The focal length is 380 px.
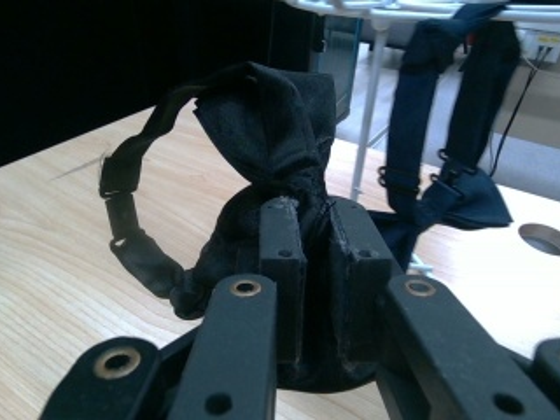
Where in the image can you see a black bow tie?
(268, 175)

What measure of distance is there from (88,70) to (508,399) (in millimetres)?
1325

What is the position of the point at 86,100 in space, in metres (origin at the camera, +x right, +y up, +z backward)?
(-0.595, 0.337, -1.164)

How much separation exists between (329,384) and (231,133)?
7.4 cm

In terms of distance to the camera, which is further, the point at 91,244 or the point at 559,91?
the point at 559,91

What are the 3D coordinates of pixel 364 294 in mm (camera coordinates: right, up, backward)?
(17, -17, -77)

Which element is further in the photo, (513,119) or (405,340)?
(513,119)

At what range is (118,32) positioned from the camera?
3.870 ft

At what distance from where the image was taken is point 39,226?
35.1 centimetres

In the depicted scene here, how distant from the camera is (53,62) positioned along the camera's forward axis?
1.046m

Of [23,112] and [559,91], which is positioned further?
[559,91]

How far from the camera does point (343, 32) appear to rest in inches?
67.62

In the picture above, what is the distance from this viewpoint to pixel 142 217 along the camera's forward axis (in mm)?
367

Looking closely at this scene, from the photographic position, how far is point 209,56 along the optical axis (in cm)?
140.9

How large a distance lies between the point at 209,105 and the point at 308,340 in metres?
0.075

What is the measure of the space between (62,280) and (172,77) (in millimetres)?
1275

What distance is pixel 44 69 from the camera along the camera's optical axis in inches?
40.58

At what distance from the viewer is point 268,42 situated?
4.144 ft
